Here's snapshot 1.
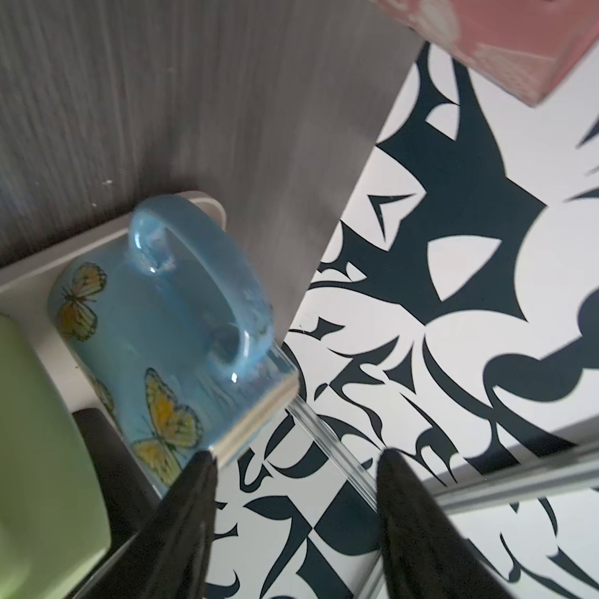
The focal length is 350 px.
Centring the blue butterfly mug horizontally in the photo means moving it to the right.
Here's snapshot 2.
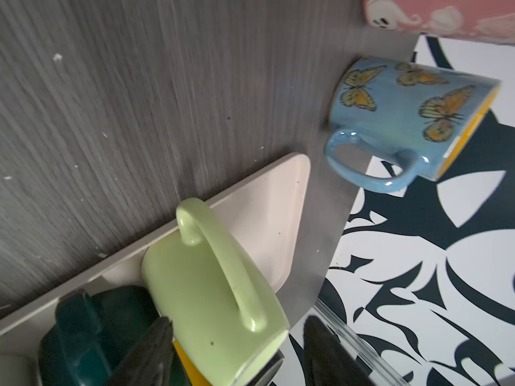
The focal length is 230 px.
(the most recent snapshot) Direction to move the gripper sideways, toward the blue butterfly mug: right.
